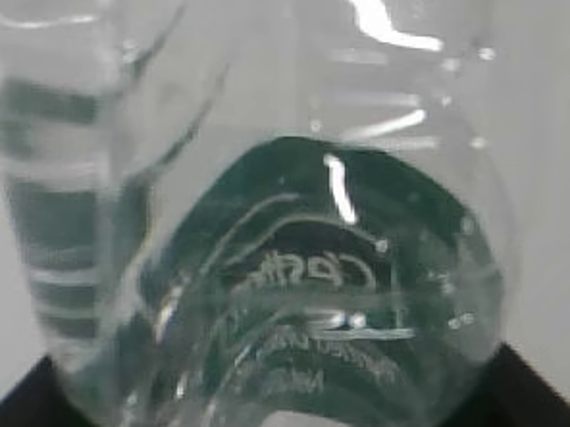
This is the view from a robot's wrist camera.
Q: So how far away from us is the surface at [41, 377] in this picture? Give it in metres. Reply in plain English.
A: As far as I can tell, the surface at [41, 377] is 0.104 meters from the camera.
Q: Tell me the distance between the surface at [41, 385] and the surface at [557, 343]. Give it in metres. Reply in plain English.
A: A straight line from the surface at [41, 385] to the surface at [557, 343] would be 0.265 meters long.
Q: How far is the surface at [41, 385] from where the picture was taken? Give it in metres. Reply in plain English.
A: The surface at [41, 385] lies at roughly 0.102 meters from the camera.
